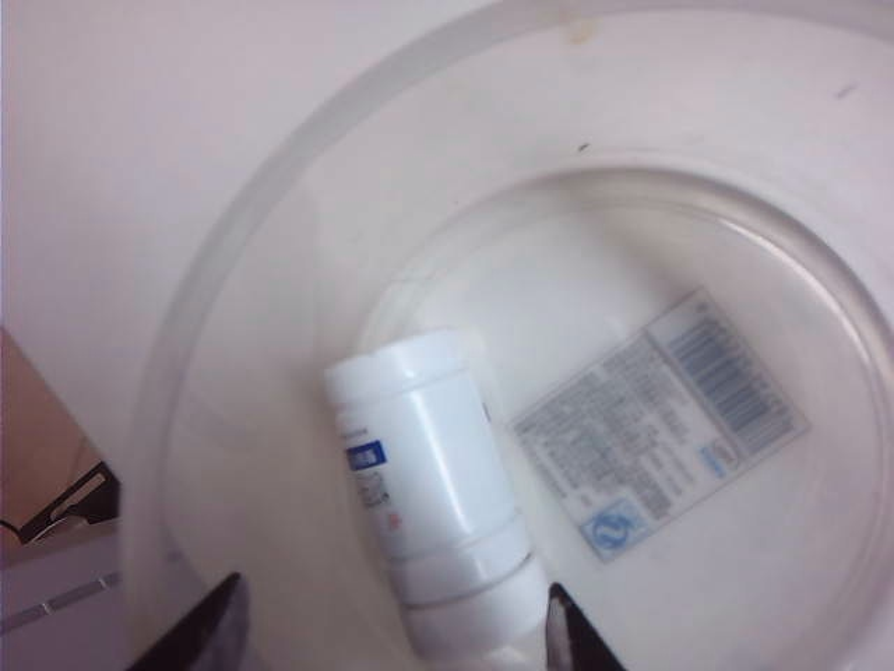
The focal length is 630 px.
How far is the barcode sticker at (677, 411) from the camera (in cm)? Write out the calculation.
Real span ≈ 5.8 cm
Endpoints: (559, 495), (756, 356)
Span in the image = √((756 - 559)² + (495 - 356)²) = 241 px
Distance = focal length · real span / span in the image = 630 · 5.8 / 241 = 15.2 cm
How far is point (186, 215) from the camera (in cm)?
17.7
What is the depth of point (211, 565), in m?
0.176
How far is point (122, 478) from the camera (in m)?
0.181
